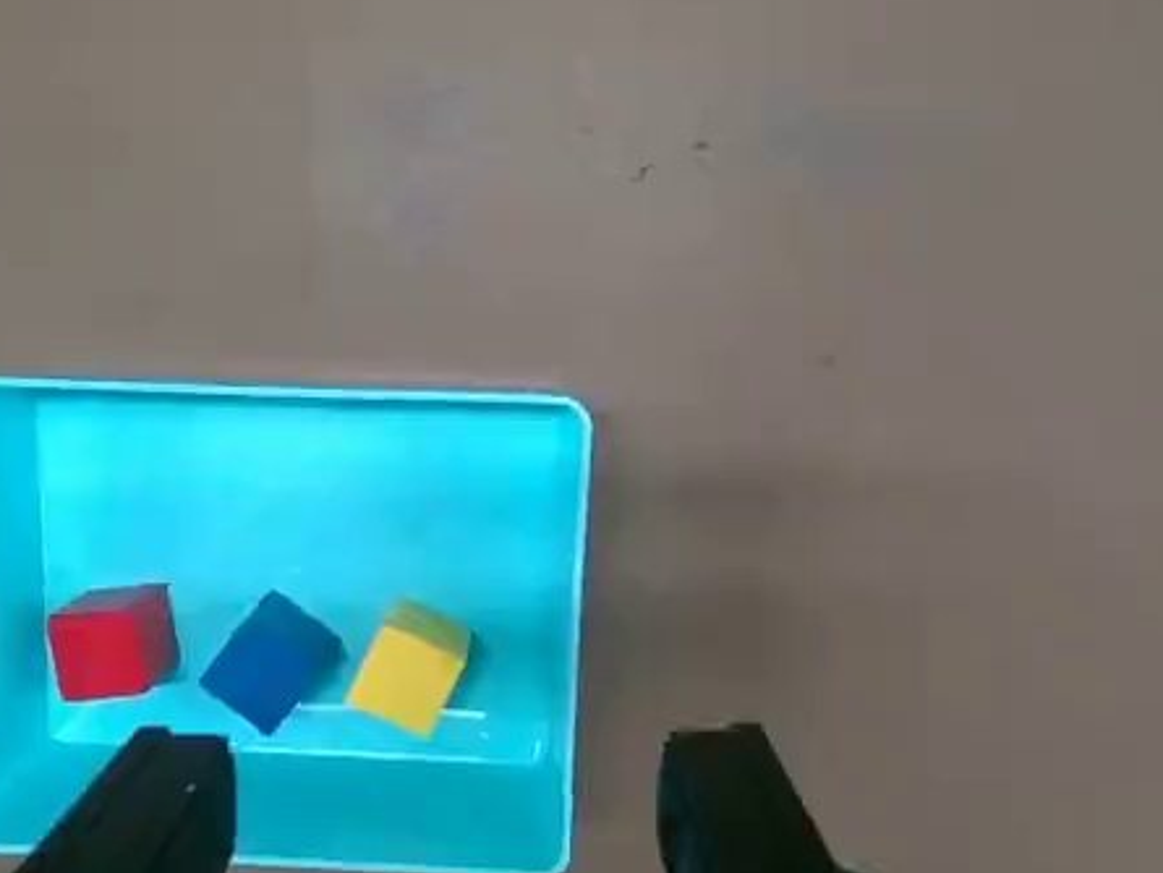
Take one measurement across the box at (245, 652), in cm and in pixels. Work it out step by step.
True size ≈ 25.0 cm
Opposite edges: (239, 859), (253, 388)
Size in pixels = √((253 − 239)² + (859 − 388)²) = 471 px
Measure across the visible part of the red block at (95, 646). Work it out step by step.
True size ≈ 6.4 cm
Opposite edges: (50, 653), (174, 635)
Size in pixels = √((174 − 50)² + (653 − 635)²) = 125 px
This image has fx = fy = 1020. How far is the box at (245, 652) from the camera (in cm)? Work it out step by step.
Distance = focal length × true size ÷ size in pixels = 1020 × 25.0 ÷ 471 = 54.1 cm
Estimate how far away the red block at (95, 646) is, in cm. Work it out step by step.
Distance = focal length × true size ÷ size in pixels = 1020 × 6.4 ÷ 125 = 52.2 cm
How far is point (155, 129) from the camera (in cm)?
54.8
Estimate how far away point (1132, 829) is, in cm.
59.1
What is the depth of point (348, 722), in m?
0.593
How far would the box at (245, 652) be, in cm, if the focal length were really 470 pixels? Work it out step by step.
Distance = focal length × true size ÷ size in pixels = 470 × 25.0 ÷ 471 = 24.9 cm
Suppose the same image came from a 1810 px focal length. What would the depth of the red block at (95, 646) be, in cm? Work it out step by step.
Distance = focal length × true size ÷ size in pixels = 1810 × 6.4 ÷ 125 = 92.7 cm
